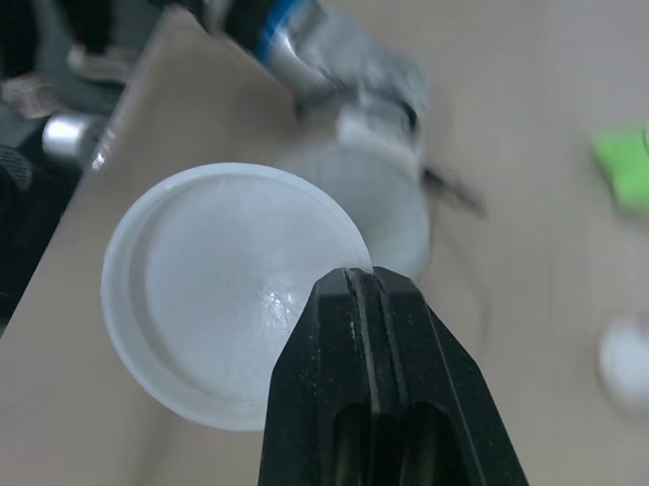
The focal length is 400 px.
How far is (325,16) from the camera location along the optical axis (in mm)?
263

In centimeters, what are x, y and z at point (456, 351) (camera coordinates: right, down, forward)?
(2.1, 1.8, 6.5)

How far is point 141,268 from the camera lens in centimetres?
10.3

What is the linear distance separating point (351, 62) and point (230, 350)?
0.219 meters

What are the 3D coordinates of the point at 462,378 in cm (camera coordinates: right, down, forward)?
(2.1, 2.1, 6.1)

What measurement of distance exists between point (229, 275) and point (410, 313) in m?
0.058

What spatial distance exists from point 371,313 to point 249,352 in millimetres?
52

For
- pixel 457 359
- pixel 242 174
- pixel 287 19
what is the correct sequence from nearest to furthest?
pixel 457 359 < pixel 242 174 < pixel 287 19

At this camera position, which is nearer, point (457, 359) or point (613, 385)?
point (457, 359)

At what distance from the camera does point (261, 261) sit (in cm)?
11.0

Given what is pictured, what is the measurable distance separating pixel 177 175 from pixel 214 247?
2.1 centimetres

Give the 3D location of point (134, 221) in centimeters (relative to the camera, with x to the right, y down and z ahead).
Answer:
(-4.7, -0.5, 9.7)

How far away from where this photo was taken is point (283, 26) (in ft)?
0.850

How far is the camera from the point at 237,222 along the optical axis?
0.106 m

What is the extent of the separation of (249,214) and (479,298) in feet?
0.863

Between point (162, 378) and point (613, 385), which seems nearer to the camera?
point (162, 378)

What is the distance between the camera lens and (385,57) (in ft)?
0.879

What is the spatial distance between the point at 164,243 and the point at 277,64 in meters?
0.211

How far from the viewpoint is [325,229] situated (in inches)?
4.17

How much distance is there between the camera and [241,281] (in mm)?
111

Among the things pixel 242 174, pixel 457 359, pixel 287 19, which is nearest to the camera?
pixel 457 359

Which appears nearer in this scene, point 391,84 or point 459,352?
point 459,352

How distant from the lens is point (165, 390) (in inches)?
3.97
